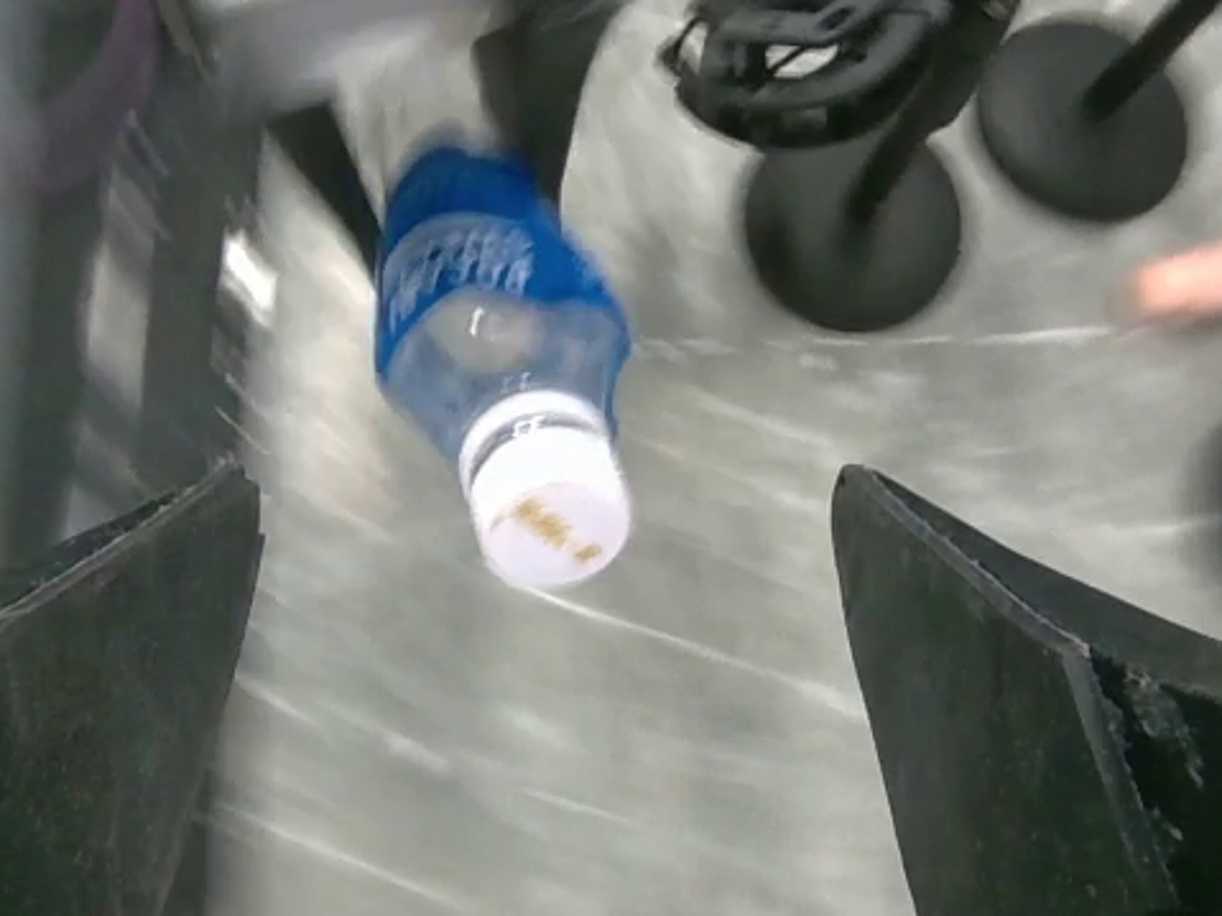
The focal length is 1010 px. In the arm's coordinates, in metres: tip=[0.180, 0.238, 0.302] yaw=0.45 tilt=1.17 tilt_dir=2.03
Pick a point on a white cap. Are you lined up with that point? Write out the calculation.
White cap: at (547, 498)
Spot straight below the gripper: (553, 528)
Error right in the image ≈ -0.002 m
Error up in the image ≈ 0.005 m
Image right, in the arm's axes = (cos(yaw), sin(yaw)) = (cos(0.45), sin(0.45)) = (0.900, 0.435)
Image up, in the arm's axes = (-sin(yaw), cos(yaw)) = (-0.435, 0.900)
Move = error right × image right + error up × image up = -0.002 × (0.900, 0.435) + 0.005 × (-0.435, 0.900) = (-0.004, 0.004) m
Target = tip + move = (0.180, 0.238) + (-0.004, 0.004) = (0.176, 0.242) m
Length of the move = √((-0.004)² + 0.004²) = 0.006 m
Lined up (within 0.02 m)? 0.006 < 0.02, so yes
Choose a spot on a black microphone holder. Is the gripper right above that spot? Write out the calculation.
Black microphone holder: at (853, 218)
Spot straight below the gripper: (553, 528)
Error right in the image ≈ 0.126 m
Error up in the image ≈ 0.175 m
Image right, in the arm's axes = (cos(yaw), sin(yaw)) = (cos(0.45), sin(0.45)) = (0.900, 0.435)
Image up, in the arm's axes = (-sin(yaw), cos(yaw)) = (-0.435, 0.900)
Move = error right × image right + error up × image up = 0.126 × (0.900, 0.435) + 0.175 × (-0.435, 0.900) = (0.037, 0.212) m
Target = tip + move = (0.180, 0.238) + (0.037, 0.212) = (0.217, 0.450) m
Length of the move = √(0.037² + 0.212²) = 0.215 m
Lined up (within 0.02 m)? 0.215 ≥ 0.02, so no
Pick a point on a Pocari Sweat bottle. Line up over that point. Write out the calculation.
Pocari Sweat bottle: at (501, 332)
Spot straight below the gripper: (553, 528)
Error right in the image ≈ -0.012 m
Error up in the image ≈ 0.042 m
Image right, in the arm's axes = (cos(yaw), sin(yaw)) = (cos(0.45), sin(0.45)) = (0.900, 0.435)
Image up, in the arm's axes = (-sin(yaw), cos(yaw)) = (-0.435, 0.900)
Move = error right × image right + error up × image up = -0.012 × (0.900, 0.435) + 0.042 × (-0.435, 0.900) = (-0.029, 0.033) m
Target = tip + move = (0.180, 0.238) + (-0.029, 0.033) = (0.151, 0.271) m
Length of the move = √((-0.029)² + 0.033²) = 0.044 m
Lined up before moving (within 0.02 m)? 0.044 ≥ 0.02, so no
